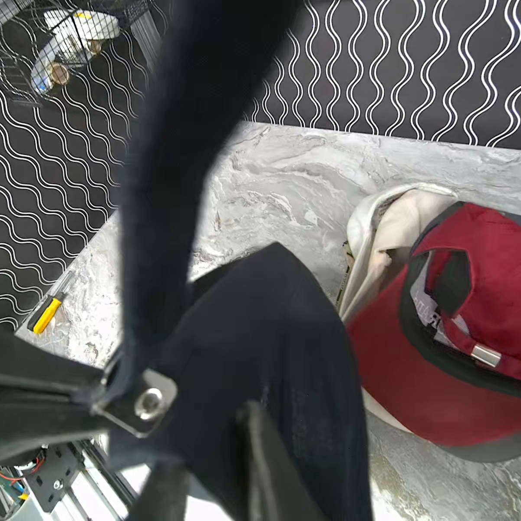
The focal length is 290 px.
The lateral correction needed for the red cap at pixel (519, 324) is to the right.
The gripper's remaining advance to be level with the white inner label at pixel (425, 310) is 213 millimeters.
The fingertips would draw level with the red cap at pixel (519, 324) after a forward move of 183 millimeters.
